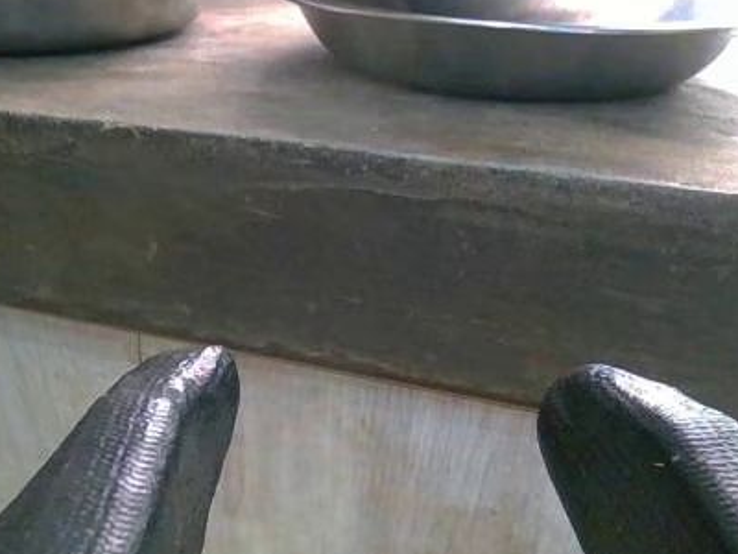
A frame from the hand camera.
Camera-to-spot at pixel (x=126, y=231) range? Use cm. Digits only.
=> 24.9
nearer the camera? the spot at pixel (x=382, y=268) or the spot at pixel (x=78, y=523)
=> spot at pixel (x=78, y=523)
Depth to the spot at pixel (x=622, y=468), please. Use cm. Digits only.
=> 8.1
